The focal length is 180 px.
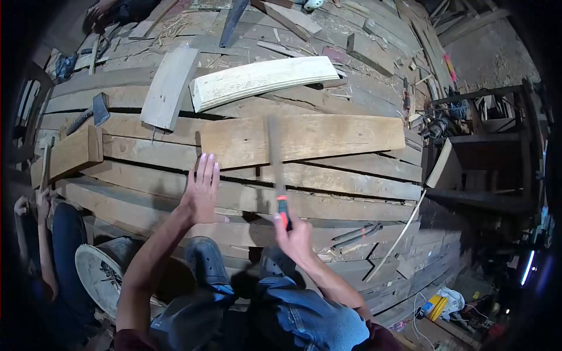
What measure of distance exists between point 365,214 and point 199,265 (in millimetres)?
576

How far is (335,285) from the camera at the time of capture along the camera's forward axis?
33.2 cm

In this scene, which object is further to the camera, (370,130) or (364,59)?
(364,59)

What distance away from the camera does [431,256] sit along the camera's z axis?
39.81 inches

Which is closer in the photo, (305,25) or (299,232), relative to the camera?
(299,232)

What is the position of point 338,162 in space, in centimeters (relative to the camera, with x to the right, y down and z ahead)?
(17.4, -3.9, 56.5)

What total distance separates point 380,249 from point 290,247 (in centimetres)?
68.5

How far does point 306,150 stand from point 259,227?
259mm

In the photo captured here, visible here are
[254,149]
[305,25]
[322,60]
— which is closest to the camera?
[254,149]

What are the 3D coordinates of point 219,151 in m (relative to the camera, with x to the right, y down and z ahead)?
(-0.150, -0.052, 0.393)

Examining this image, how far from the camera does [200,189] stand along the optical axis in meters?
0.381

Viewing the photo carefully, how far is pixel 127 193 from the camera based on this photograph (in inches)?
15.34

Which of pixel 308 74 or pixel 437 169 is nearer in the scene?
pixel 308 74

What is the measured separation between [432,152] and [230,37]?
119.7 centimetres

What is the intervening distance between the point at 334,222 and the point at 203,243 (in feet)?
1.474

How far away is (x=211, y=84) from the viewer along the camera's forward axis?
410 mm

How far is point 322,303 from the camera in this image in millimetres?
260

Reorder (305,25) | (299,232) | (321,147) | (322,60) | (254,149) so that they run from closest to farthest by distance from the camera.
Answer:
(299,232) → (254,149) → (321,147) → (322,60) → (305,25)

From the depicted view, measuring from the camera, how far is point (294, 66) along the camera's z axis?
0.485 meters

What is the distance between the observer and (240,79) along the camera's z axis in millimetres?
435

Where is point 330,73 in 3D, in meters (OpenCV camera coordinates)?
(0.152, -0.340, 0.526)

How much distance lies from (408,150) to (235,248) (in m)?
0.830

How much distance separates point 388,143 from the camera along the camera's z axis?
1.723 feet
